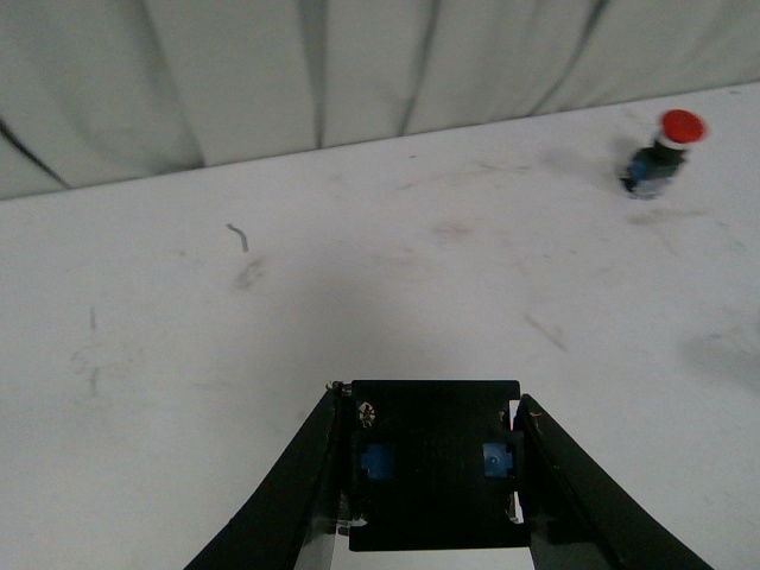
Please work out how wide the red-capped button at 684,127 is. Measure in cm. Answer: 3 cm
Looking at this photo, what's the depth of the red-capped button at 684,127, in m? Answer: 0.38 m
